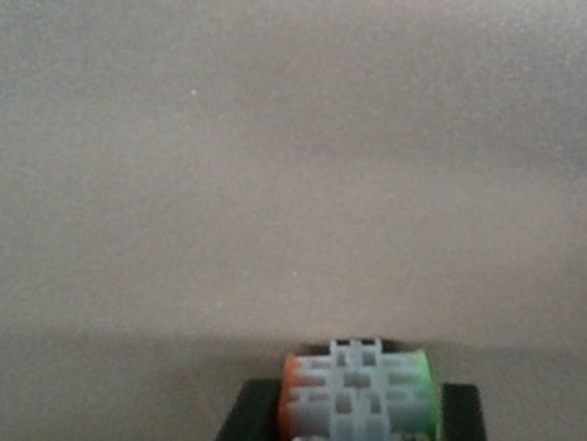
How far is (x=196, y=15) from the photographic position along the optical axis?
156 millimetres

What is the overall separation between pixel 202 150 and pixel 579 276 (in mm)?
86

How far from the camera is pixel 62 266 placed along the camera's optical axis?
170mm

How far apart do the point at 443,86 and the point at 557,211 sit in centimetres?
3.7

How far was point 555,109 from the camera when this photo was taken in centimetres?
15.9

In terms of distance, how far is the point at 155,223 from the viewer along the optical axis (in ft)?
0.549

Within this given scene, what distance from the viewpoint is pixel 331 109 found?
160 mm

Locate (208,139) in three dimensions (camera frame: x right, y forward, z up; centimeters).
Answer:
(-1.7, 16.2, 1.6)

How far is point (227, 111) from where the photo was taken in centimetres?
16.1

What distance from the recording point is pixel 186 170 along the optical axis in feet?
0.538

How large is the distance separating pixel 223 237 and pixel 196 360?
1.09 inches

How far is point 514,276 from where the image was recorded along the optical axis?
169mm

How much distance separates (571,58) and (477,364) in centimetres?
7.0

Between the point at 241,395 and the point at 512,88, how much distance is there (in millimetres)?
82

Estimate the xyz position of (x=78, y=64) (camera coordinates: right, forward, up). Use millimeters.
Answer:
(-41, 159, 31)

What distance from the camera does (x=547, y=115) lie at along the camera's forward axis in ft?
0.524

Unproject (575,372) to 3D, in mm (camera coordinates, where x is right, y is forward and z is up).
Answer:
(64, 175, -35)

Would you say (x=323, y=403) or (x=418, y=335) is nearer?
(x=323, y=403)

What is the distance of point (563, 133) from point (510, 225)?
23 millimetres
